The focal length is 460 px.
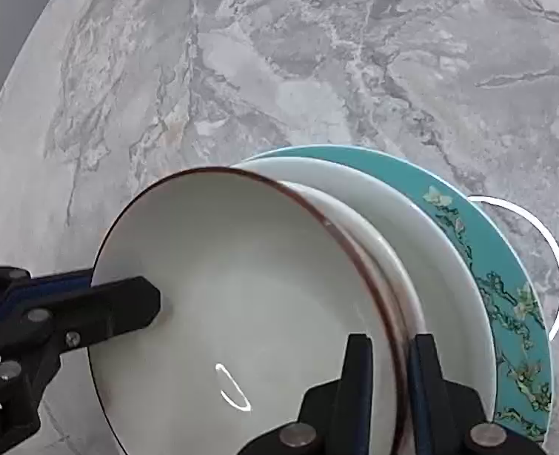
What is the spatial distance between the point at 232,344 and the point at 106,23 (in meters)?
0.334

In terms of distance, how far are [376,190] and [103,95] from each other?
0.272 meters

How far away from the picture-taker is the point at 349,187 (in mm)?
162

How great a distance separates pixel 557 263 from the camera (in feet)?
0.617

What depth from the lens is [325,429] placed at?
0.086 m

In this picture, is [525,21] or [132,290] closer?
[132,290]

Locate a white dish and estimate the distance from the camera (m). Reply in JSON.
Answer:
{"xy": [443, 281], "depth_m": 0.144}

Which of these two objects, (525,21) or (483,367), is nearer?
(483,367)

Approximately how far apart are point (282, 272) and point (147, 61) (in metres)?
0.242

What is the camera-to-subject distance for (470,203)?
0.550 feet

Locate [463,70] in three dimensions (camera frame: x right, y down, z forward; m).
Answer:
(0.101, -0.090, 0.230)

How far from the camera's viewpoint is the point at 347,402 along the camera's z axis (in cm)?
9.2

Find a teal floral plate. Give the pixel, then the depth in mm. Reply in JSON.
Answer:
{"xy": [501, 303], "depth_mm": 165}

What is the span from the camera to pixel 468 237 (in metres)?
0.172

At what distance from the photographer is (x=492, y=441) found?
0.227 feet

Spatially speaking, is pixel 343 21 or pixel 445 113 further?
pixel 343 21

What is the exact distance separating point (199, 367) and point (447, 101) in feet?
0.606

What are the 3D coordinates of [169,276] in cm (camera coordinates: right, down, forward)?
(-4.4, 1.9, 17.5)

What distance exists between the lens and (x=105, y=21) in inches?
14.54
